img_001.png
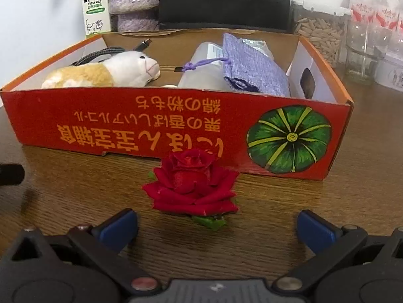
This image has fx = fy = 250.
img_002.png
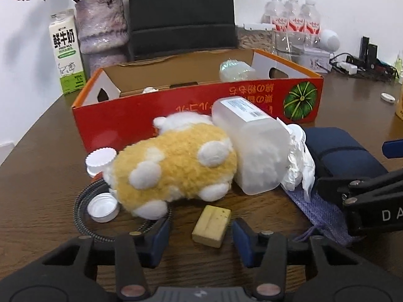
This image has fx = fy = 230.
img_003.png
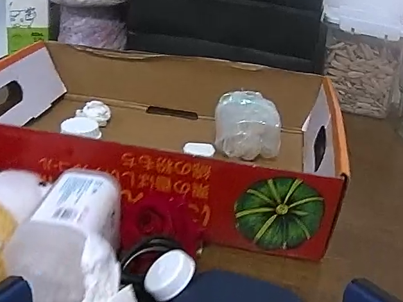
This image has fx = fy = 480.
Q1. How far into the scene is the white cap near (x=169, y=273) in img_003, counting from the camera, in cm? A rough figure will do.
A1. 26 cm

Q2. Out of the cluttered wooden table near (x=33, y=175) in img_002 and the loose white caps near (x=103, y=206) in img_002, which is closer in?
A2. The loose white caps

